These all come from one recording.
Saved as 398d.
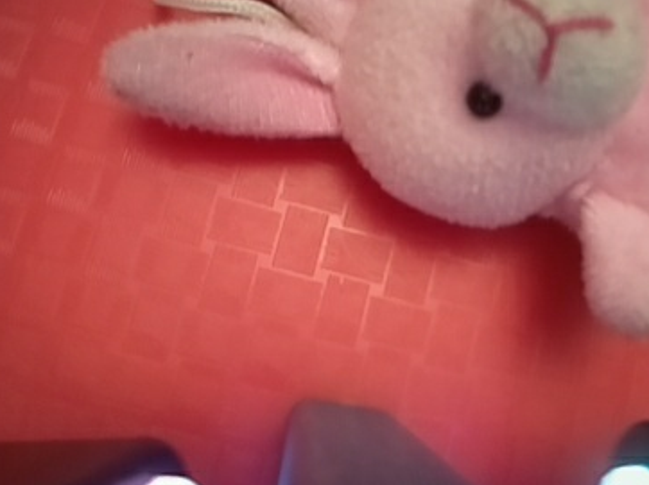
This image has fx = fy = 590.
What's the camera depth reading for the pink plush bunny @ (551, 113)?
5.7 centimetres
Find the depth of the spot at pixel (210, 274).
8.5 centimetres
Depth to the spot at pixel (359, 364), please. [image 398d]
8.4 centimetres
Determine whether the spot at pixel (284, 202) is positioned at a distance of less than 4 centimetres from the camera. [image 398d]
no
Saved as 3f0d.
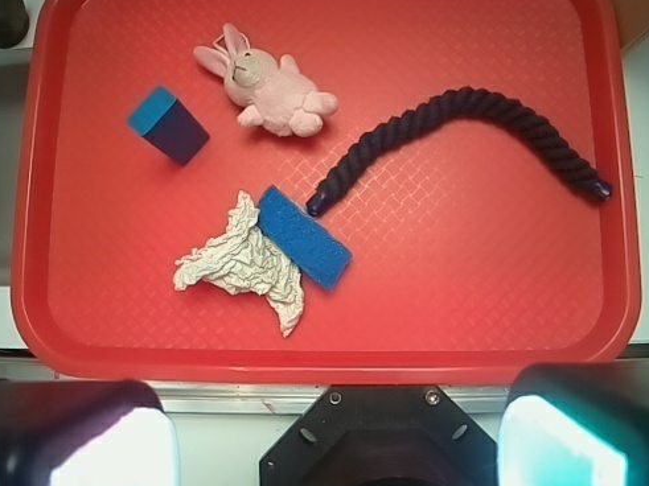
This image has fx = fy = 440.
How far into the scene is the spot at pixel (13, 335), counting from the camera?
28.9 centimetres
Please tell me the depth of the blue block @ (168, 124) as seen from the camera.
24.7 centimetres
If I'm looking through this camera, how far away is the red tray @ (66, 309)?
28.8 centimetres
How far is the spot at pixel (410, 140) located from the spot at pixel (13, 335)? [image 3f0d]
30.4 centimetres
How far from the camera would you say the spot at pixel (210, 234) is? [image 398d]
8.6 centimetres
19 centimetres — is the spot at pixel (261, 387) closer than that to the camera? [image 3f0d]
no
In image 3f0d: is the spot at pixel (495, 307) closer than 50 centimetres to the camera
yes
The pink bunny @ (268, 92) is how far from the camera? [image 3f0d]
26.9 centimetres
